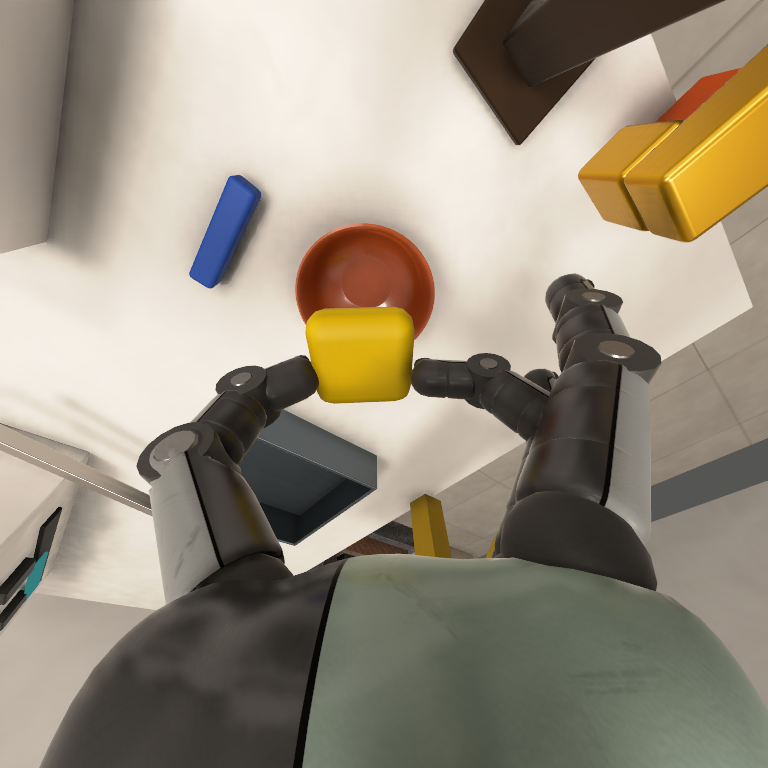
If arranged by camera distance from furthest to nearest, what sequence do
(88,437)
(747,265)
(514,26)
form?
1. (747,265)
2. (88,437)
3. (514,26)

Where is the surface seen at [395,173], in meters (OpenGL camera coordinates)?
(0.009, 0.157, -0.213)

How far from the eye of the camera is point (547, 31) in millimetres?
136

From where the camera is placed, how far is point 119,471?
42.8 cm

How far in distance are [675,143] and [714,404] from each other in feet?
7.321

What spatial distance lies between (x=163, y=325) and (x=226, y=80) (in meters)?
0.207

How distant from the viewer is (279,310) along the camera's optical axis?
0.908ft

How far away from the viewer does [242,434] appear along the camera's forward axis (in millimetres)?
98

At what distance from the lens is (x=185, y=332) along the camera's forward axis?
28.9 cm

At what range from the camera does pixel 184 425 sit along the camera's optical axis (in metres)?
0.092

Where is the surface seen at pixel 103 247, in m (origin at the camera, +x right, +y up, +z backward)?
(-0.234, 0.114, -0.238)

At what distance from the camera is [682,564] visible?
2.106 m

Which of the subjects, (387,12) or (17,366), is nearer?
(387,12)

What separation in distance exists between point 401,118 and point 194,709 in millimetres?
271

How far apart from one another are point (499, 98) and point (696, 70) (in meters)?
1.119

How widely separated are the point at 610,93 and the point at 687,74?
1049 mm

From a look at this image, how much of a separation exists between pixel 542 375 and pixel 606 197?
7.5cm

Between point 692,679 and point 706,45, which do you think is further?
point 706,45

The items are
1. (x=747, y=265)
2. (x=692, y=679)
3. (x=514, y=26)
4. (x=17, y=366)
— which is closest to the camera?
(x=692, y=679)

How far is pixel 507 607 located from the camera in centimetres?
3.0

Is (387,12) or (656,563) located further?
(656,563)

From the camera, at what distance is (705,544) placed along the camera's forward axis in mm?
2069

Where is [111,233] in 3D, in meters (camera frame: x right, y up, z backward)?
(-0.221, 0.122, -0.232)
